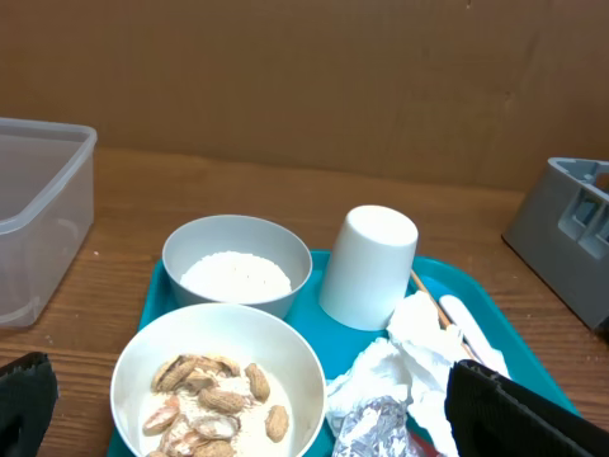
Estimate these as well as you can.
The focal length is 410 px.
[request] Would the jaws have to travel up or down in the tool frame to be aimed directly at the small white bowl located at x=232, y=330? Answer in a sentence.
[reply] In the end effector's frame, pointing straight at the small white bowl located at x=232, y=330 requires the gripper to move down.
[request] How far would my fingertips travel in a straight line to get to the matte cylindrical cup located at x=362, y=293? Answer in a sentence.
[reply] The distance from the fingertips to the matte cylindrical cup located at x=362, y=293 is 0.246 meters.
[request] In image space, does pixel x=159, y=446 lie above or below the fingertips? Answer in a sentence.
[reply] In the camera image, pixel x=159, y=446 is below the fingertips.
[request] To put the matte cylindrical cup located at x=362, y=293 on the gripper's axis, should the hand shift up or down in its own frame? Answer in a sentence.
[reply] To aim directly at the matte cylindrical cup located at x=362, y=293, the end effector must shift, in its own frame, down.
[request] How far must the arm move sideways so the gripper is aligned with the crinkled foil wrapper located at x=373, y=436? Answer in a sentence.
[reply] Laterally, the crinkled foil wrapper located at x=373, y=436 lies away from the gripper tips by 0.069 meters to the right.
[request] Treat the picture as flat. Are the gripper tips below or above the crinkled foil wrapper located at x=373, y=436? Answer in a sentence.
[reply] The gripper tips appear above the crinkled foil wrapper located at x=373, y=436 in the picture.
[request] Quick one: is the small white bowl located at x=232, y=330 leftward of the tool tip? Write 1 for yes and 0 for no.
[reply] 1
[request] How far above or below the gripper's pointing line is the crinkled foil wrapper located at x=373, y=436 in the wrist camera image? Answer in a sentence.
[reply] In gripper coordinates, the vertical delta from the gripper's pointing axis to the crinkled foil wrapper located at x=373, y=436 is 0.133 meters down.
